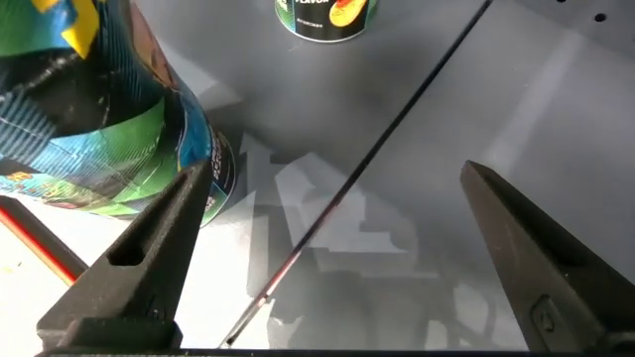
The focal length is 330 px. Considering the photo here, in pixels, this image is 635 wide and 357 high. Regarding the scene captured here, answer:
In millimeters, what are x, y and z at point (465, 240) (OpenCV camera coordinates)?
(80, 33, 176)

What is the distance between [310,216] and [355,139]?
55mm

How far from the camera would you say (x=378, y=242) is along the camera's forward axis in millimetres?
175

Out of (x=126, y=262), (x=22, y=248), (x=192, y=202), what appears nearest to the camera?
(x=126, y=262)

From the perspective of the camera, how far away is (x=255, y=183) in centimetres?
18.5

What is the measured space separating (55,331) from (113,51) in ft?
0.20

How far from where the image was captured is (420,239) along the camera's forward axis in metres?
0.18

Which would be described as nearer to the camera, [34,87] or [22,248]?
[34,87]

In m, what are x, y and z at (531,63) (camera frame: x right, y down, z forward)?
(0.143, -0.078, 0.218)

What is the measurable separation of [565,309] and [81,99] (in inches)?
4.60

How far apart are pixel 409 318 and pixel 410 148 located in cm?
9.5

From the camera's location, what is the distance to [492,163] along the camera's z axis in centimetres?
19.3

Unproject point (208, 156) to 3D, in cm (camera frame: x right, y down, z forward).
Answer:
(-4.7, -1.0, 13.9)

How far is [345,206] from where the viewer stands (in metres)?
0.18

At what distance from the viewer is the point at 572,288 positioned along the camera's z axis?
0.07m

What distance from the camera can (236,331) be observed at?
0.16 meters

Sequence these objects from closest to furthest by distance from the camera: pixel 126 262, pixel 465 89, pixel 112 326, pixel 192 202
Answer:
pixel 112 326 < pixel 126 262 < pixel 192 202 < pixel 465 89

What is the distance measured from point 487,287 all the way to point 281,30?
0.20 m

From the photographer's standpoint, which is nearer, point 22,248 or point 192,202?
point 192,202

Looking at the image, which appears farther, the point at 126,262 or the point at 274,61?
the point at 274,61

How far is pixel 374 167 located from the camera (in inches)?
7.49

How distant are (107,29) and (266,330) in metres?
0.14

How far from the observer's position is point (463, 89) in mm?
210
